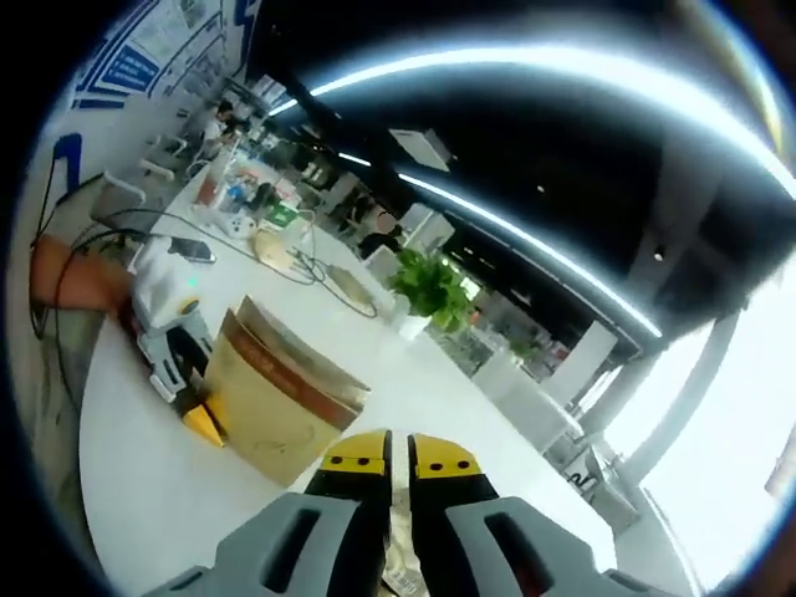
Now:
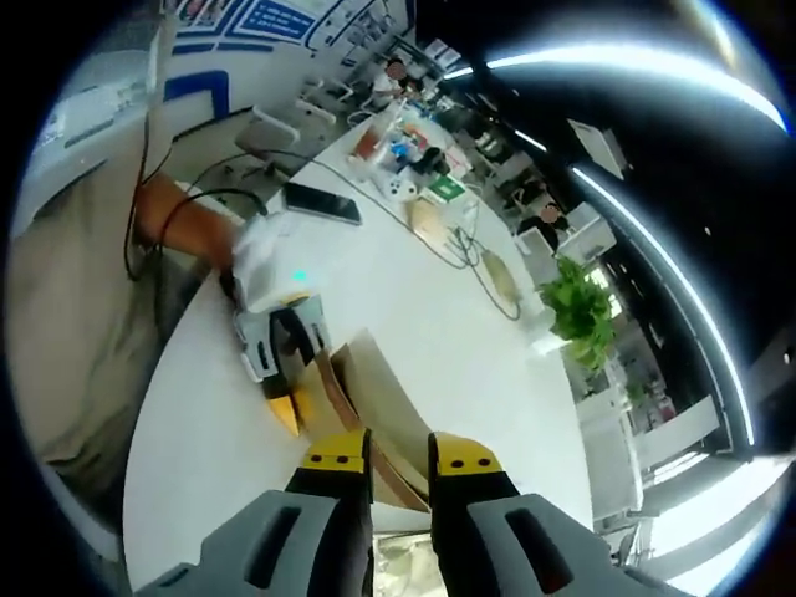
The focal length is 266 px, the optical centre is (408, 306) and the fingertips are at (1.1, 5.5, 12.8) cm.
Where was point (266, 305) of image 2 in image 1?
[167, 316]
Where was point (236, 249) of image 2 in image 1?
[138, 268]
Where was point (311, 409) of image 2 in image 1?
[226, 413]
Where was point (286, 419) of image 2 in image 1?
[207, 430]
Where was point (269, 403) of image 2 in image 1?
[185, 420]
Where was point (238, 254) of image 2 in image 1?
[139, 273]
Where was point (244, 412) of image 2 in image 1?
[166, 434]
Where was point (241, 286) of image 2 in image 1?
[143, 305]
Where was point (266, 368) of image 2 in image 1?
[176, 383]
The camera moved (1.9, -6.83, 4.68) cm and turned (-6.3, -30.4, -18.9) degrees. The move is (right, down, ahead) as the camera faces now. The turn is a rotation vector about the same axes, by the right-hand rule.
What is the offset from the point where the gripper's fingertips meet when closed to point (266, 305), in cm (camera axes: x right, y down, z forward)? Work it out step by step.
In image 1: (167, 316)
Lens distortion: too large to triangulate
Estimated depth ≈ 19.5 cm
Right of the camera ≈ -11.6 cm
Down from the camera ≈ -0.1 cm
Offset = (right, down, depth) − fingertips = (-11.6, -0.1, 19.5) − (1.1, 5.5, 12.8) = (-12.7, -5.6, 6.7) cm
Is that point where the fingertips would close? no
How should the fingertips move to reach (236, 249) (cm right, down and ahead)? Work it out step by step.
In image 1: (138, 268)
Lens distortion: too large to triangulate
Estimated depth ≈ 17.0 cm
Right of the camera ≈ -13.3 cm
Down from the camera ≈ -4.4 cm
Offset = (right, down, depth) − fingertips = (-13.3, -4.4, 17.0) − (1.1, 5.5, 12.8) = (-14.4, -9.9, 4.2) cm
Is that point where the fingertips would close? no
